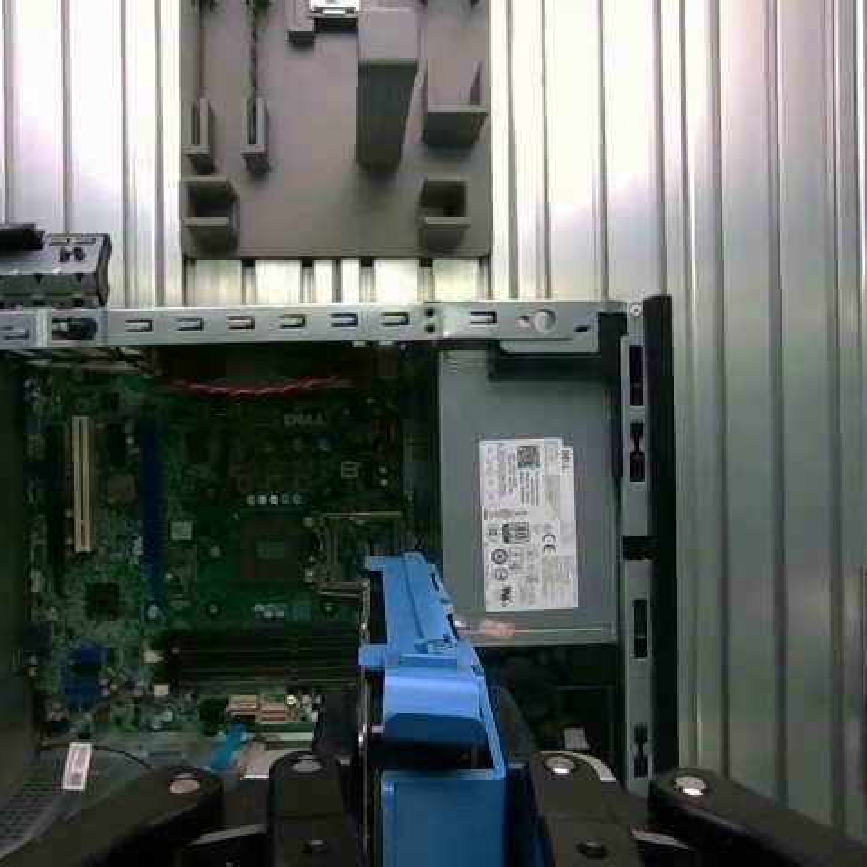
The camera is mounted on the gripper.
### Give an estimate of the overall length of the white sticker at pixel (528, 474). Use centimeters.
7.7 centimeters.

### Who's farther from the camera here, the white sticker at pixel (528, 474) or the motherboard?
The motherboard.

### I'd like to know the width of the white sticker at pixel (528, 474). Use centimeters.
4.2 centimeters.

